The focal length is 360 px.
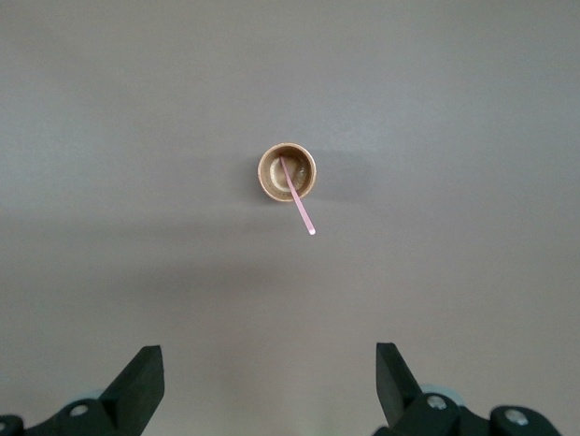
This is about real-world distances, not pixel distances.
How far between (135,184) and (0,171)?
9.50 inches

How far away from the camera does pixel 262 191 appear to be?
0.627 metres

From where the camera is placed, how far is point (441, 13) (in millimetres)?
581

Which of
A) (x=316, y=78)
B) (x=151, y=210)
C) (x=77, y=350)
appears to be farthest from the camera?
(x=77, y=350)

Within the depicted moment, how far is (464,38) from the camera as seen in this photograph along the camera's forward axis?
1.919 ft

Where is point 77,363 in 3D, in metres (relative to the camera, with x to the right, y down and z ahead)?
(-0.404, 0.276, 0.683)

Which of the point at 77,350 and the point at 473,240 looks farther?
the point at 77,350

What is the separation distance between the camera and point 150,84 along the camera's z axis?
0.608 meters

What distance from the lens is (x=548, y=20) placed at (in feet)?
1.896

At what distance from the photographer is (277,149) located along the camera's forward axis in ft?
1.722

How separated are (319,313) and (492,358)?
334 millimetres

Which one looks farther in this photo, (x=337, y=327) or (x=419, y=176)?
(x=337, y=327)

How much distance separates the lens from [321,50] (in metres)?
0.594

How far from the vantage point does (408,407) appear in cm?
10.9

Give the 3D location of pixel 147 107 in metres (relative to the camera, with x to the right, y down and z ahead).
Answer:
(-0.243, -0.188, 0.614)

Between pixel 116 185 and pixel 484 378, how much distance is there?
0.759 m

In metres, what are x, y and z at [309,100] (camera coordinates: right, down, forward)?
(0.033, -0.197, 0.605)

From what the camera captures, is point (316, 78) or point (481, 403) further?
point (481, 403)

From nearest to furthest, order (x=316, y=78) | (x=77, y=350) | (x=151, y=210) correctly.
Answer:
(x=316, y=78) < (x=151, y=210) < (x=77, y=350)

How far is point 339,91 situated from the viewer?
602 mm

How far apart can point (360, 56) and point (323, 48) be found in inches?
2.43

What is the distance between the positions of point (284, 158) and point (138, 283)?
0.347 m

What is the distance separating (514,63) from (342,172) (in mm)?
334
